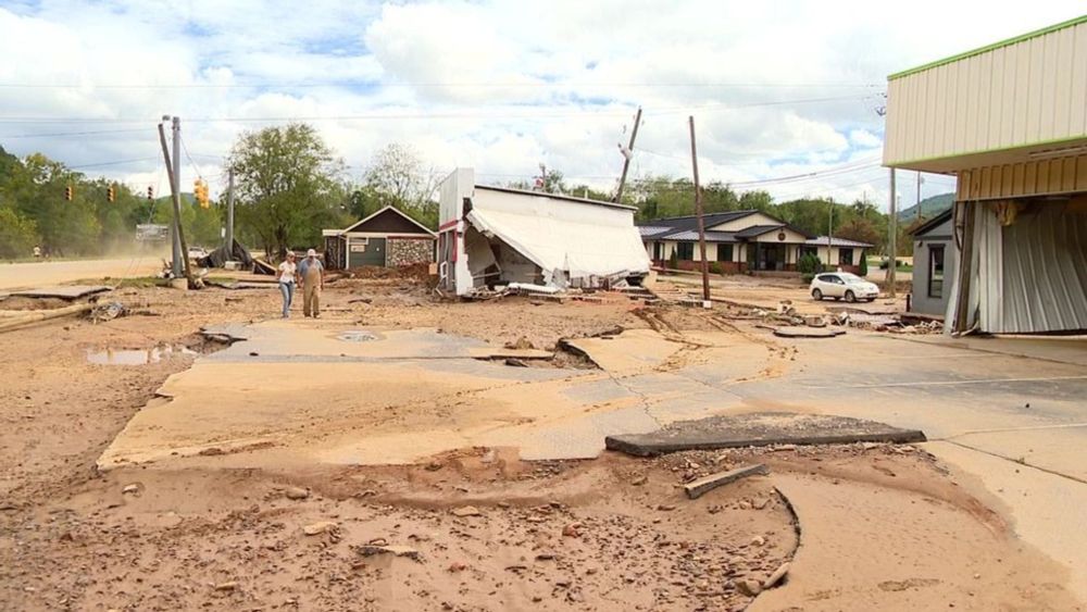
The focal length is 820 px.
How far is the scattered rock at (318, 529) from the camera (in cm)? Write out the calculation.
Opposite edges: (303, 533), (335, 522)
Actual span ≈ 21.3 cm
Span in the image = sqrt((335 - 303)^2 + (533 - 522)^2) = 34 px
Depth = focal length * actual span / span in the image = 820 * 21.3 / 34 = 513.7 cm
